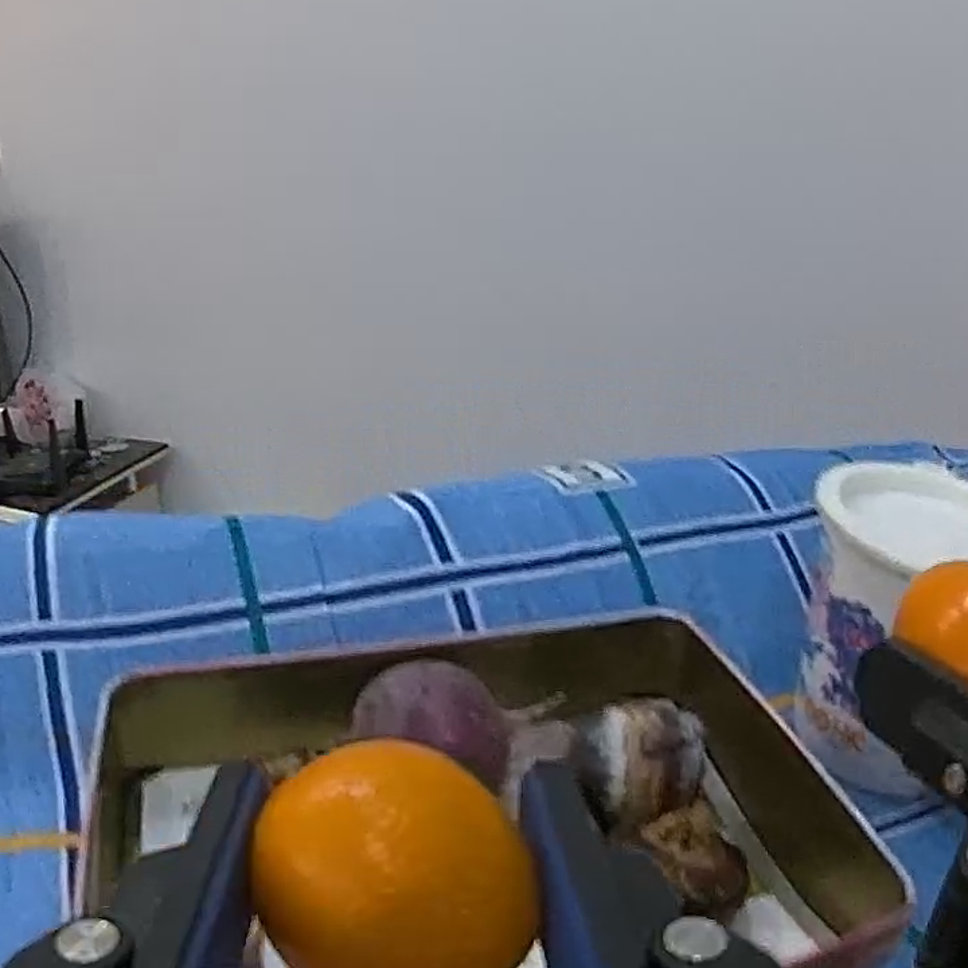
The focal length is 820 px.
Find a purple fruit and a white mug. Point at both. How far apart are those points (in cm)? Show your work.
Purple fruit: pixel (433, 705), depth: about 23.7 cm
White mug: pixel (897, 523), depth: about 25.2 cm
Gap across the image: about 17.7 cm
Depth gap = 25.2 - 23.7 = 1.5 cm
Total distance = sqrt(gap across the image^2 + depth gap^2) = sqrt(17.7^2 + 1.5^2) = 17.8 cm
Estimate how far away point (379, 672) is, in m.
0.269
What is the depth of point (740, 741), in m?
0.250
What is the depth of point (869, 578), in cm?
23.1
